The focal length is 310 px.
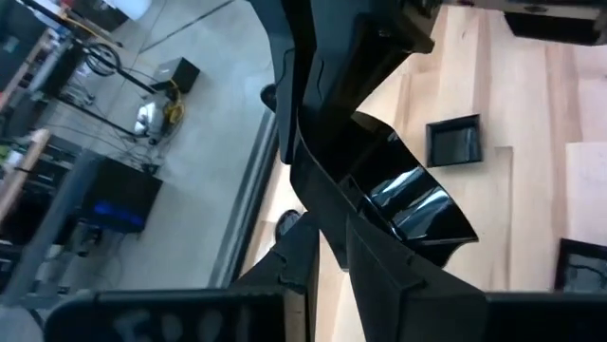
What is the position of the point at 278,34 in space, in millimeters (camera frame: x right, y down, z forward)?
(-12, -59, 130)

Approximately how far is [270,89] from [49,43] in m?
2.867

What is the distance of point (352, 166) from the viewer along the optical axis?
0.153 m

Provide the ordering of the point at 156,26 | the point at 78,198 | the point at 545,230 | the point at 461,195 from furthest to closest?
the point at 156,26 → the point at 78,198 → the point at 461,195 → the point at 545,230

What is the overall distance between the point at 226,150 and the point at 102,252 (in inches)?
62.81

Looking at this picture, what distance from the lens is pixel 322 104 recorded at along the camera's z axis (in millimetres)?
126

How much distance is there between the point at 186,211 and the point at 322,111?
231.2cm

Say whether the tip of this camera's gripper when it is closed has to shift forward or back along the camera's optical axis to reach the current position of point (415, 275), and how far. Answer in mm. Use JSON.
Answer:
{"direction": "back", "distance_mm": 45}

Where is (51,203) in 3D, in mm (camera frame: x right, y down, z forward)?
(-1950, 229, 2326)

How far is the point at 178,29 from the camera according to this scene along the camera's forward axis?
3936mm

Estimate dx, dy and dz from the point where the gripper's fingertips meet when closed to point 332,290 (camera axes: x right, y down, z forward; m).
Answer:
(0.023, 0.128, 0.279)

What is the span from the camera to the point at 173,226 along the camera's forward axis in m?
2.273

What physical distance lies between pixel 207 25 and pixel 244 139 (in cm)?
211.8

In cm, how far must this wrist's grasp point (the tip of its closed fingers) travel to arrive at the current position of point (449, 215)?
6.6

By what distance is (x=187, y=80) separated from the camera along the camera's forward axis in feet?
9.873

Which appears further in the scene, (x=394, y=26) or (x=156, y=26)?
(x=156, y=26)

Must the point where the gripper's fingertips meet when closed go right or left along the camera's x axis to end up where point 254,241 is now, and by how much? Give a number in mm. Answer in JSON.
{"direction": "left", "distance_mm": 94}

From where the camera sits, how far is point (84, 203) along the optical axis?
2.142 metres

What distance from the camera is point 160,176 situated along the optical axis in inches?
106.28

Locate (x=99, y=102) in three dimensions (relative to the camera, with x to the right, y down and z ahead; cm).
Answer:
(-241.3, -83.5, 354.5)

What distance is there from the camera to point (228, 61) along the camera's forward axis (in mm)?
2861

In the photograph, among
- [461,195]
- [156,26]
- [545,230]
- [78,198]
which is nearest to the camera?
[545,230]

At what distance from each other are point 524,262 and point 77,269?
3656 millimetres

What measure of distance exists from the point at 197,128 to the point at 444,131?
2559 mm

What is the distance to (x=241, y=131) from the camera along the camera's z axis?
89.06 inches

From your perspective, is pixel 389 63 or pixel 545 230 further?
pixel 545 230

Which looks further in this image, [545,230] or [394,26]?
[545,230]
